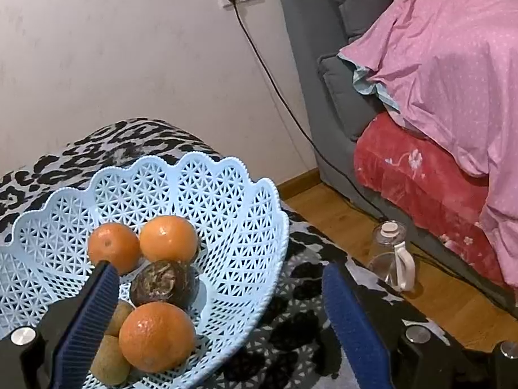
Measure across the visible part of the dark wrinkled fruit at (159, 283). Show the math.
Real size: about 3.8 cm
Endpoints: (133, 281), (195, 286)
Apparent size = sqrt((195 - 133)^2 + (286 - 281)^2) = 62 px
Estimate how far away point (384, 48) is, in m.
1.02
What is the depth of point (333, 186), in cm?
144.8
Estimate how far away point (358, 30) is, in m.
1.16
